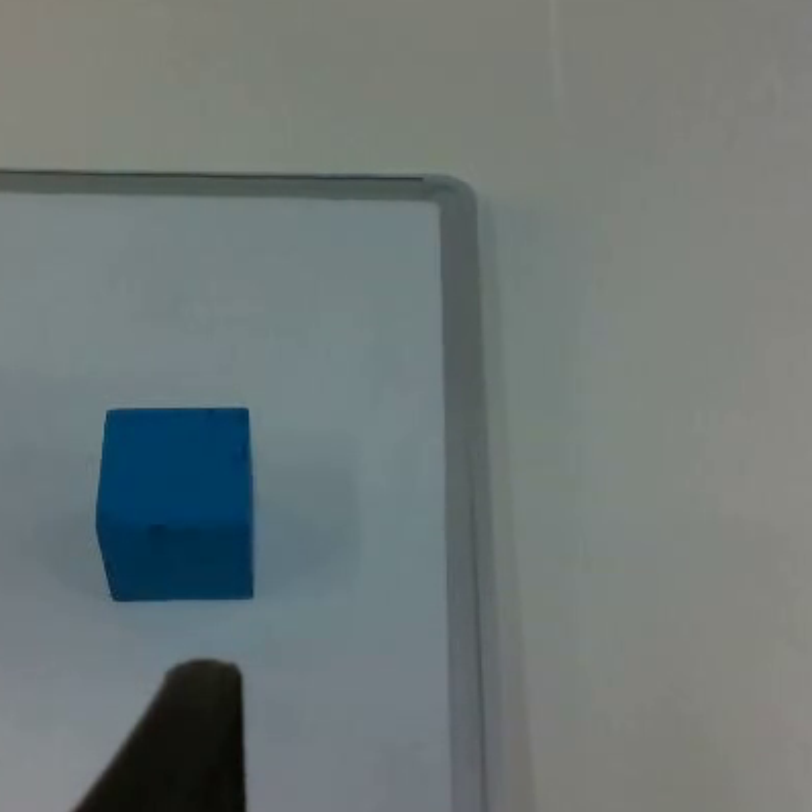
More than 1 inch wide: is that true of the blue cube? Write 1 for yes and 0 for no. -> 1
